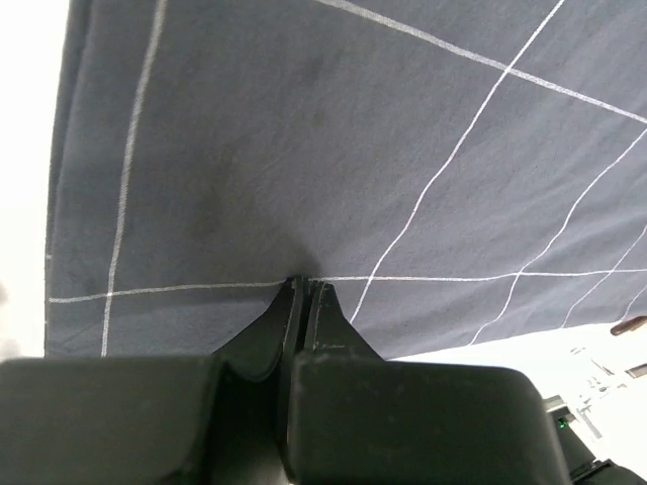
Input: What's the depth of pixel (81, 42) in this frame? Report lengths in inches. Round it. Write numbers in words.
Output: Three inches
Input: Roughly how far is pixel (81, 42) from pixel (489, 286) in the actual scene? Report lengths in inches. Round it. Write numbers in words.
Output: Eight inches
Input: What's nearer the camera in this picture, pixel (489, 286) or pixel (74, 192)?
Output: Pixel (74, 192)
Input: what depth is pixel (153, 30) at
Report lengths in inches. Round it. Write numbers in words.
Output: Three inches
